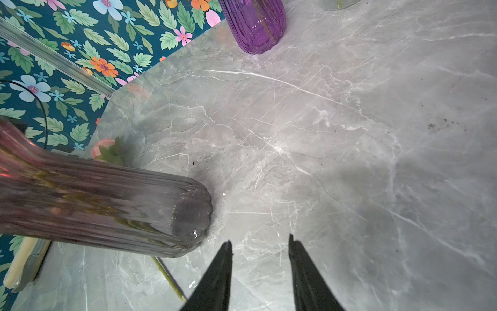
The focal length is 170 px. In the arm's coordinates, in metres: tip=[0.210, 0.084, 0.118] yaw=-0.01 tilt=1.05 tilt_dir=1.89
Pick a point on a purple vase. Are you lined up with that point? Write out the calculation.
Purple vase: pixel (255, 24)
Where the gripper would land, going straight down: (311, 250)
Offset right in the image: about -0.036 m
Offset up in the image: about 0.338 m
Image right, in the arm's axes = (cos(yaw), sin(yaw)) = (cos(-0.01), sin(-0.01)) = (1.000, -0.010)
Image up, in the arm's axes = (-sin(yaw), cos(yaw)) = (0.010, 1.000)
Move = offset right * image right + offset up * image up = -0.036 * (1.000, -0.010) + 0.338 * (0.010, 1.000) = (-0.033, 0.338) m
Goal = tip + move = (0.210, 0.084) + (-0.033, 0.338) = (0.177, 0.422) m
Distance to move = sqrt((-0.033)^2 + 0.338^2) = 0.340 m
Lined up (within 0.02 m)? 0.340 >= 0.02, so no
